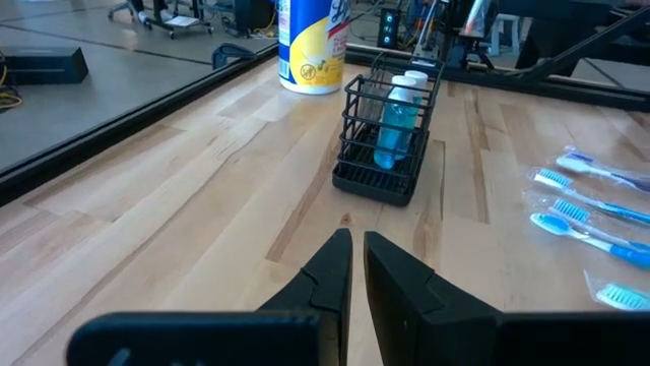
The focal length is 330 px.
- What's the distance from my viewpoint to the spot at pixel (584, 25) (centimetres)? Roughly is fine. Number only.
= 84
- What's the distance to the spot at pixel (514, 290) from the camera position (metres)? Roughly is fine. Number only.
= 0.25
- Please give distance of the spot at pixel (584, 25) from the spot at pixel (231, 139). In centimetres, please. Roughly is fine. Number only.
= 97
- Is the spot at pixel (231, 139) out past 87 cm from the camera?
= nope
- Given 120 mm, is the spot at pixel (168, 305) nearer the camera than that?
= nope
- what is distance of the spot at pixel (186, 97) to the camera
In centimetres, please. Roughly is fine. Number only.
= 48
